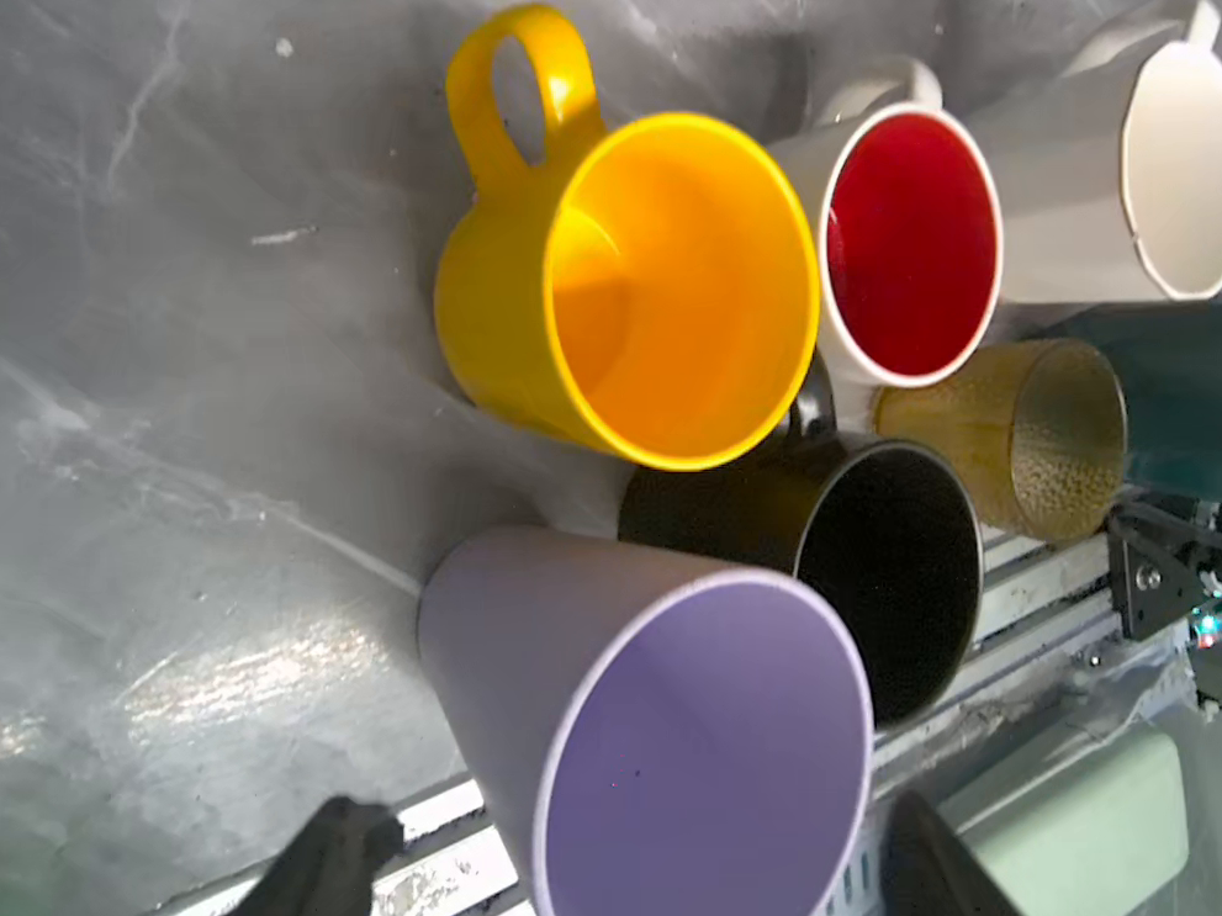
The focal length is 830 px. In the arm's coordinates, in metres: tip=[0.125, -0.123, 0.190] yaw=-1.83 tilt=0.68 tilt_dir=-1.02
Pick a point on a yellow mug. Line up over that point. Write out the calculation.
Yellow mug: pixel (625, 290)
Going straight down, the gripper lands at: (328, 556)
Offset right in the image ≈ 0.096 m
Offset up in the image ≈ 0.080 m
Image right, in the arm's axes = (cos(yaw), sin(yaw)) = (cos(-1.83), sin(-1.83)) = (-0.256, -0.967)
Image up, in the arm's axes = (-sin(yaw), cos(yaw)) = (0.967, -0.256)
Move = offset right * image right + offset up * image up = 0.096 * (-0.256, -0.967) + 0.080 * (0.967, -0.256) = (0.053, -0.113) m
Goal = tip + move = (0.125, -0.123) + (0.053, -0.113) = (0.178, -0.236) m
Distance to move = sqrt(0.053^2 + (-0.113)^2) = 0.125 m
Lined up before moving (within 0.02 m)? 0.125 >= 0.02, so no
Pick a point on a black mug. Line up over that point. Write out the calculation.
Black mug: pixel (914, 577)
Going straight down, the gripper lands at: (328, 556)
Offset right in the image ≈ 0.174 m
Offset up in the image ≈ -0.011 m
Image right, in the arm's axes = (cos(yaw), sin(yaw)) = (cos(-1.83), sin(-1.83)) = (-0.256, -0.967)
Image up, in the arm's axes = (-sin(yaw), cos(yaw)) = (0.967, -0.256)
Move = offset right * image right + offset up * image up = 0.174 * (-0.256, -0.967) + (-0.011) * (0.967, -0.256) = (-0.055, -0.165) m
Goal = tip + move = (0.125, -0.123) + (-0.055, -0.165) = (0.070, -0.288) m
Distance to move = sqrt((-0.055)^2 + (-0.165)^2) = 0.174 m
Lined up before moving (within 0.02 m)? 0.174 >= 0.02, so no
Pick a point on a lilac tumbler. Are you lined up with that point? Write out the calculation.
Lilac tumbler: pixel (650, 686)
Going straight down, the gripper lands at: (328, 556)
Offset right in the image ≈ 0.085 m
Offset up in the image ≈ -0.037 m
Image right, in the arm's axes = (cos(yaw), sin(yaw)) = (cos(-1.83), sin(-1.83)) = (-0.256, -0.967)
Image up, in the arm's axes = (-sin(yaw), cos(yaw)) = (0.967, -0.256)
Move = offset right * image right + offset up * image up = 0.085 * (-0.256, -0.967) + (-0.037) * (0.967, -0.256) = (-0.058, -0.073) m
Goal = tip + move = (0.125, -0.123) + (-0.058, -0.073) = (0.067, -0.196) m
Distance to move = sqrt((-0.058)^2 + (-0.073)^2) = 0.093 m
Lined up (within 0.02 m)? 0.093 >= 0.02, so no
